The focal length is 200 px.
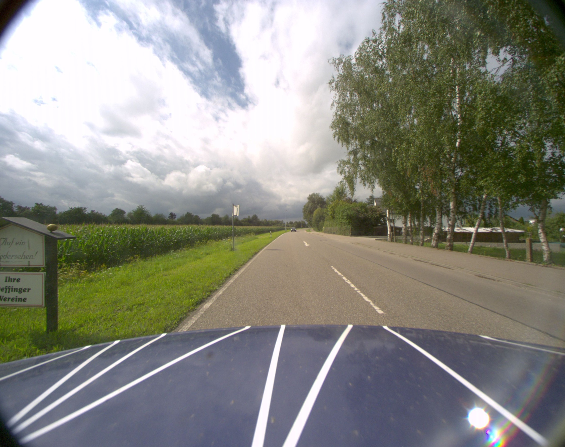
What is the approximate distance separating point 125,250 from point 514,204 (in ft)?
56.3

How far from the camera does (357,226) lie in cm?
2521

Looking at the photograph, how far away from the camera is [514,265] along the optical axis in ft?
23.1

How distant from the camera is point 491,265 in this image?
7.08m

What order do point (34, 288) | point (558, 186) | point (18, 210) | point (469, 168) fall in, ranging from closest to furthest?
point (34, 288) → point (558, 186) → point (469, 168) → point (18, 210)

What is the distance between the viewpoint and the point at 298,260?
9085 mm

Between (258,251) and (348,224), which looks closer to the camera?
(258,251)

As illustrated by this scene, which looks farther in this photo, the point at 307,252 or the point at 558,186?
the point at 307,252

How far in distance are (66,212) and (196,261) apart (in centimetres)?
10730

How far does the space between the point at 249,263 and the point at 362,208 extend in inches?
828

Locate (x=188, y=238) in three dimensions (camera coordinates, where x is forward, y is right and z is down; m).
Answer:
(16.84, -8.11, 1.09)

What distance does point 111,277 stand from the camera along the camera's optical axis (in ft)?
23.0

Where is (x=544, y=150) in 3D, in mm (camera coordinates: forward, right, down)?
(5807, 7635, -2197)

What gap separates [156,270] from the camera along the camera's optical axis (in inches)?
302

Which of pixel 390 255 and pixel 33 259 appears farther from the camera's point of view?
pixel 390 255

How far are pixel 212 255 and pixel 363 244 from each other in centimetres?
1059

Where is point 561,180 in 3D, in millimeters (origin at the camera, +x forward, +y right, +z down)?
(6822, 9563, -1561)

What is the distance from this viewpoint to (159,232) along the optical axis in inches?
515

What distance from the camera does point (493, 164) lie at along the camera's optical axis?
6.96 metres

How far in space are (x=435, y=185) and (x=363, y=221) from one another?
17274mm

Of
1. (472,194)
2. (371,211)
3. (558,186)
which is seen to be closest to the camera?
(558,186)

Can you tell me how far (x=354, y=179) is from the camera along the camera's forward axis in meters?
13.7

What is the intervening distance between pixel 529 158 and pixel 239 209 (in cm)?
1276
